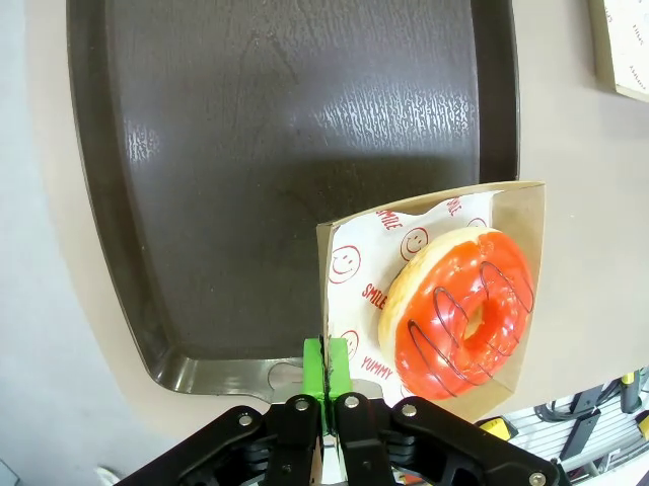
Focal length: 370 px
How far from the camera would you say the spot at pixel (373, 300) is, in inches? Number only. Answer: 6.1
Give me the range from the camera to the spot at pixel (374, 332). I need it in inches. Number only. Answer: 6.3
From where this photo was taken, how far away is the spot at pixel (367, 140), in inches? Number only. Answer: 9.0
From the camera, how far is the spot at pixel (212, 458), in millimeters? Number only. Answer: 78
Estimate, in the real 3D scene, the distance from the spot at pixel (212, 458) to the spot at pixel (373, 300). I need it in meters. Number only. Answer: 0.096
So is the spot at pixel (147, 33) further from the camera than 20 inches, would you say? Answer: no
